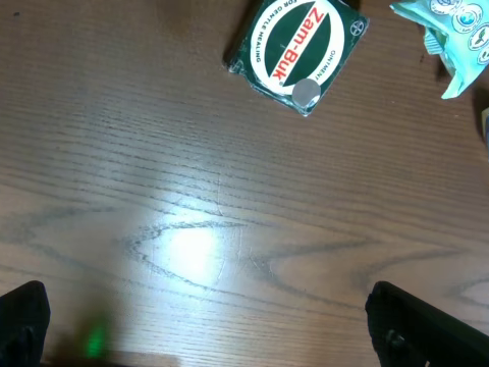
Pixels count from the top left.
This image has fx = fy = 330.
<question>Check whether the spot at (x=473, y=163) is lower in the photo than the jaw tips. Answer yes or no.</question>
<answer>no</answer>
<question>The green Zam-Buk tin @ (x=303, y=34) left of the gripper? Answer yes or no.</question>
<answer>no</answer>
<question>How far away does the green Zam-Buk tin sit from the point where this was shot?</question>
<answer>about 187 millimetres</answer>
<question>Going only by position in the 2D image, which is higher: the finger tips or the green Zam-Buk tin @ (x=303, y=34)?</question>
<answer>the green Zam-Buk tin @ (x=303, y=34)</answer>
